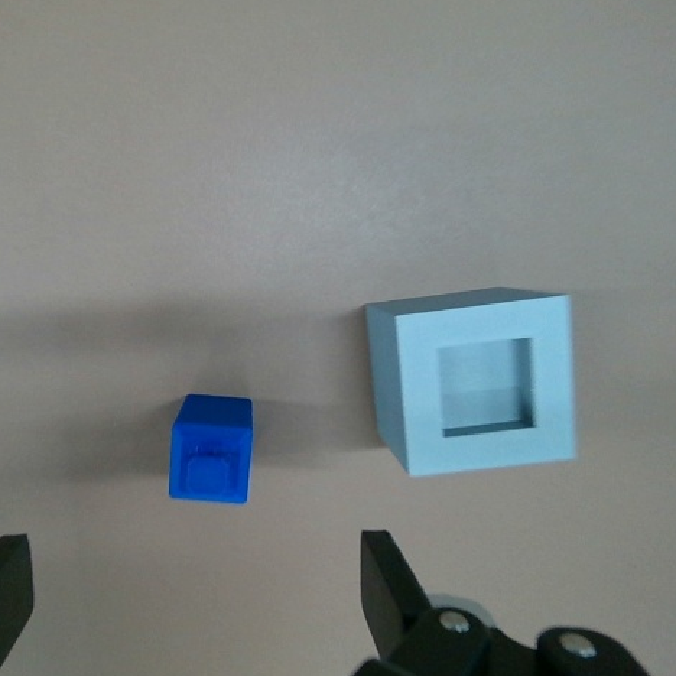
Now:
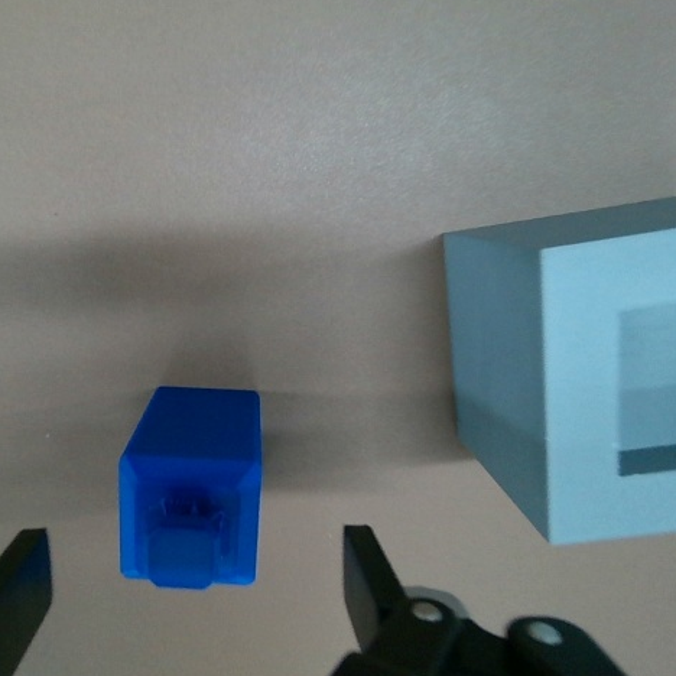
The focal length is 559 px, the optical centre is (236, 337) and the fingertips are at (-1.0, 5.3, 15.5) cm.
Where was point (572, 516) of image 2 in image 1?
[419, 459]
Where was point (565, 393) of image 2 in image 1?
[412, 391]
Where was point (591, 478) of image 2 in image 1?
[428, 438]
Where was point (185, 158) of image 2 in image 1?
[208, 254]
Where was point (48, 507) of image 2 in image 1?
[100, 478]
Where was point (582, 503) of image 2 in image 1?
[424, 451]
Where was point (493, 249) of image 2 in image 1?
[385, 314]
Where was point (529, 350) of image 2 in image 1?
[396, 369]
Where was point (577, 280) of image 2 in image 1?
[413, 332]
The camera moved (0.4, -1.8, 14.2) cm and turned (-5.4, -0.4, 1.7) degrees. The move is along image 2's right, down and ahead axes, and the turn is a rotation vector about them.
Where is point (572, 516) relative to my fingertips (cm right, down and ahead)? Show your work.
Same point in image 1: (419, 459)
Lens distortion: small
Without the rotation = (419, 459) rotated by (5.4, 0.4, -1.7) degrees = (423, 400)
Disparity in x = 423 - 572 = -149 px
Pixels from centre = 423 - 236 = 187 px
Depth = (focal length · move right - pixels from centre · move ahead) / disparity = (559 · 0.4 - 187 · 14.2) / (-149) = (223.6 - 2655.4) / (-149) = -2431.8 / (-149) = 16.3 cm
Right of the camera = (x - centre x) · depth / focal length = (572 - 236) · 16.3 / 559 = 9.8 cm
Down from the camera = (y - centre y) · depth / focal length = (516 - 337) · 16.3 / 559 = 5.2 cm
Offset = (right, down, depth) - fingertips = (9.8, 5.2, 16.3) - (-1.0, 5.3, 15.5) = (10.8, -0.1, 0.8) cm
Is that point where the fingertips would close? no
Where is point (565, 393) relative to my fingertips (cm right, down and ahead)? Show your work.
Same point in image 1: (412, 391)
Lens distortion: small
Without the rotation = (412, 391) rotated by (5.4, 0.4, -1.7) degrees = (416, 333)
Disparity in x = 416 - 565 = -149 px
Pixels from centre = 416 - 236 = 180 px
Depth = (focal length · move right - pixels from centre · move ahead) / disparity = (559 · 0.4 - 180 · 14.2) / (-149) = (223.6 - 2556) / (-149) = -2332.4 / (-149) = 15.7 cm
Right of the camera ≈ 9.4 cm
Down from the camera ≈ 1.6 cm
Offset = (right, down, depth) - fingertips = (9.4, 1.6, 15.7) - (-1.0, 5.3, 15.5) = (10.4, -3.7, 0.2) cm
Is that point where the fingertips would close? no
